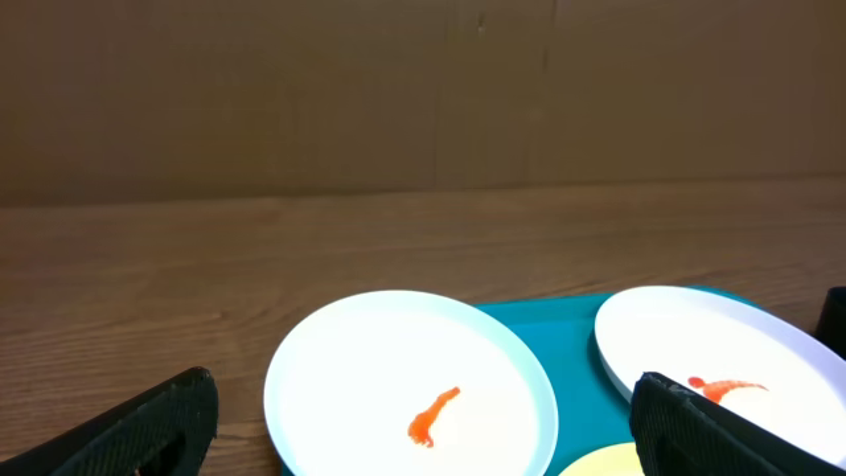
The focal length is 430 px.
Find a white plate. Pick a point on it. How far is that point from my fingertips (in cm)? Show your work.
Where the fingertips would meet: at (421, 391), depth ≈ 9.5 cm
White plate: at (391, 345), depth ≈ 32.5 cm
Ahead = object depth - fingertip depth = 32.5 - 9.5 = 23.0 cm
Right of the fingertips ≈ -2.4 cm
Down from the fingertips ≈ 4.7 cm
Straight-line distance = √(ahead² + right² + down²) = √(23.0² + (-2.4)² + 4.7²) = 23.6 cm
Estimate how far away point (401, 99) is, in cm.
56.3
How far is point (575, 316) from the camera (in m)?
0.388
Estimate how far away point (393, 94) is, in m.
0.557
